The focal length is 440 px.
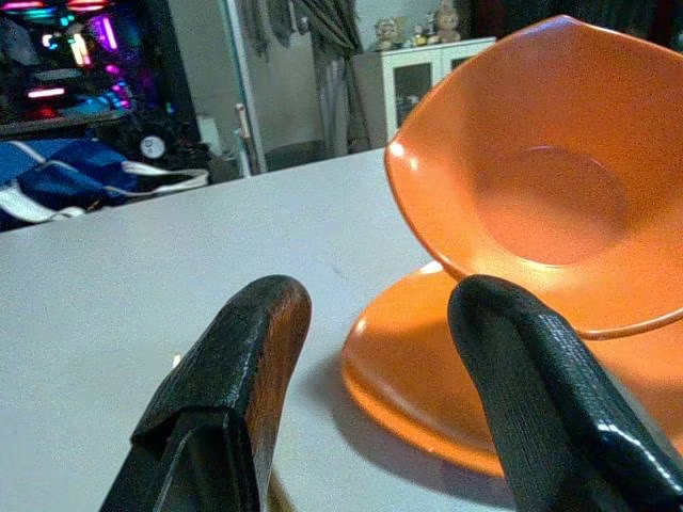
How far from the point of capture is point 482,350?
89mm

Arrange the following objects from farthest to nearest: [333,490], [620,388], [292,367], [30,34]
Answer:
[30,34] → [333,490] → [292,367] → [620,388]

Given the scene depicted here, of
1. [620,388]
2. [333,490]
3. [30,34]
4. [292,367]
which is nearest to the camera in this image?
[620,388]

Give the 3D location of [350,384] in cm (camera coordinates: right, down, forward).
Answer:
(0.2, 7.4, 24.5)

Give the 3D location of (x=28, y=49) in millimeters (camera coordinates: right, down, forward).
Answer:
(-744, -474, 1002)

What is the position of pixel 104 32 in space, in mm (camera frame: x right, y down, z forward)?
(-590, -535, 1042)

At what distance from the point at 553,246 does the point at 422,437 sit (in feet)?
0.437

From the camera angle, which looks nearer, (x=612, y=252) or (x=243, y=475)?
(x=243, y=475)

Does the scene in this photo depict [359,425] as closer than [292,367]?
No

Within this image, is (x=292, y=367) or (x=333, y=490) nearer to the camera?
(x=292, y=367)

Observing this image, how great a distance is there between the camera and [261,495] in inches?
2.64

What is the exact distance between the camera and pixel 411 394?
0.243 metres

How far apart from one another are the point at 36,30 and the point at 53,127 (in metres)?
0.282

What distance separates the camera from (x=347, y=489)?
20.4 centimetres

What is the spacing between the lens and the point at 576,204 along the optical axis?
26.0cm

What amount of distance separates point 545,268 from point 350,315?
0.466ft

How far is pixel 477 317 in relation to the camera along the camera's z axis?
0.090m

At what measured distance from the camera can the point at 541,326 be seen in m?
0.071

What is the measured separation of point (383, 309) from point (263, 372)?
0.239 metres

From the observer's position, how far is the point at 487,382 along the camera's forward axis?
0.288 feet

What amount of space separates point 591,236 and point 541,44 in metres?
0.125

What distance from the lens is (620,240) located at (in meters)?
0.243

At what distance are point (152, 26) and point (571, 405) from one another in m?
1.257
